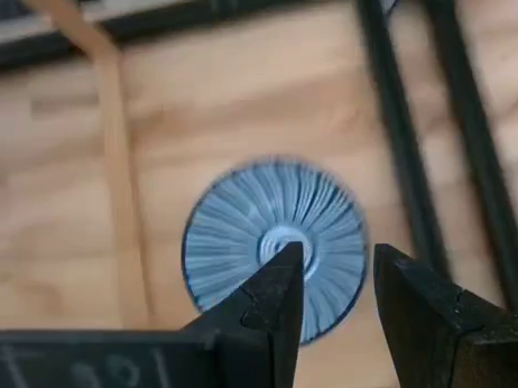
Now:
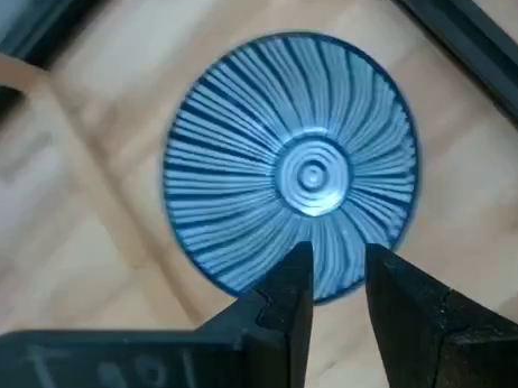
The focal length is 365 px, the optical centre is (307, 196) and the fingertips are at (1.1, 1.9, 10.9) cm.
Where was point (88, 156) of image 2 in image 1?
[124, 138]
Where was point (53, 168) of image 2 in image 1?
[87, 128]
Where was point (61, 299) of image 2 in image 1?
[37, 234]
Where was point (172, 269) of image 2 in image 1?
[148, 257]
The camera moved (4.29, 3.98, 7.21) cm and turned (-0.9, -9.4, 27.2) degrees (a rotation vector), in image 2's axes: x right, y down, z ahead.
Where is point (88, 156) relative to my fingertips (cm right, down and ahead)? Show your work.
In image 1: (124, 138)
Lens distortion: small
Corrected for the turn = (124, 138) rotated by (0.9, 9.4, -27.2) degrees = (185, 207)
Shift in x = 185 - 88 = 97 px
Pixels from centre = 185 - 307 = -122 px
Depth = (focal length × move right - pixels from centre × move ahead) / shift = (365 × 4.29 - (-122) × 7.21) / 97 = (1565.85 - (-879.62)) / 97 = 2445.47 / 97 = 25.2 cm
Right of the camera ≈ -15.3 cm
Down from the camera ≈ -2.8 cm
Offset = (right, down, depth) - fingertips = (-15.3, -2.8, 25.2) - (1.1, 1.9, 10.9) = (-16.4, -4.7, 14.3) cm
Between the fingers? no
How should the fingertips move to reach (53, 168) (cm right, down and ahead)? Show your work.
In image 1: (87, 128)
Lens distortion: small
Corrected for the turn = (87, 128) rotated by (0.9, 9.4, -27.2) degrees = (153, 214)
Shift in x = 153 - 53 = 100 px
Pixels from centre = 153 - 307 = -154 px
Depth = (focal length × move right - pixels from centre × move ahead) / shift = (365 × 4.29 - (-154) × 7.21) / 100 = (1565.85 - (-1110.34)) / 100 = 2676.19 / 100 = 26.8 cm
Right of the camera ≈ -18.9 cm
Down from the camera ≈ -2.1 cm
Offset = (right, down, depth) - fingertips = (-18.9, -2.1, 26.8) - (1.1, 1.9, 10.9) = (-20.0, -4.0, 15.9) cm
Between the fingers? no
